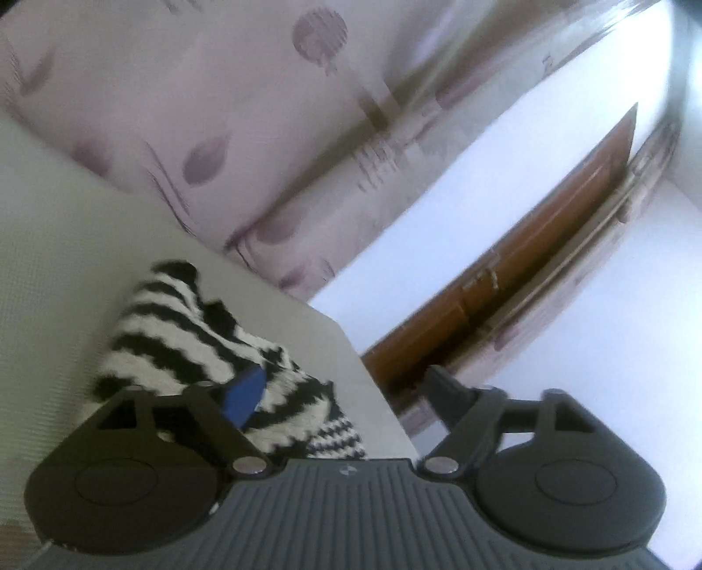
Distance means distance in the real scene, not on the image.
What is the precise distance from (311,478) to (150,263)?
13.58 inches

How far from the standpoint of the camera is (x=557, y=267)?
113.3 cm

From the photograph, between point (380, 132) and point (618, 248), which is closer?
point (380, 132)

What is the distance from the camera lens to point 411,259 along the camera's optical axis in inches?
30.79

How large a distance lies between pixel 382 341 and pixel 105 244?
854 mm

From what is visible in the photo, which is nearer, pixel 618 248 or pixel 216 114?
pixel 216 114

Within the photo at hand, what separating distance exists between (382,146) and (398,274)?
398 millimetres

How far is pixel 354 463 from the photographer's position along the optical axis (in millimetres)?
60

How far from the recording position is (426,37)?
1.191 ft

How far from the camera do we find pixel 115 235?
0.935 ft

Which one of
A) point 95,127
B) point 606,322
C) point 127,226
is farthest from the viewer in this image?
point 606,322

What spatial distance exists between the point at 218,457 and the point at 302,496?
23 mm

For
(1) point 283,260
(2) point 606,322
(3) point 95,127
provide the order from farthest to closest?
(2) point 606,322 → (1) point 283,260 → (3) point 95,127

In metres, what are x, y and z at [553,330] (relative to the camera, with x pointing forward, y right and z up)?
(1.321, 0.994, -0.201)

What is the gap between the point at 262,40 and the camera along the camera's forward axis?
0.939 ft

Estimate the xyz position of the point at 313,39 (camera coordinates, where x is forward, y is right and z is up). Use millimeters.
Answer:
(314, -44, 315)

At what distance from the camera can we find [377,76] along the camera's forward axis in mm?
392

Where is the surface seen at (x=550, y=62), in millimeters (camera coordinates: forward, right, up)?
(452, 432, 484)

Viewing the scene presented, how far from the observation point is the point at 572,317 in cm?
128.6

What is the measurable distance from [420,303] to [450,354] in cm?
45.1

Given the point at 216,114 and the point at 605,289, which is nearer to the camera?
the point at 216,114

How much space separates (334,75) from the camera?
1.205ft

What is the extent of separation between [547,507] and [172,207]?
1.575ft
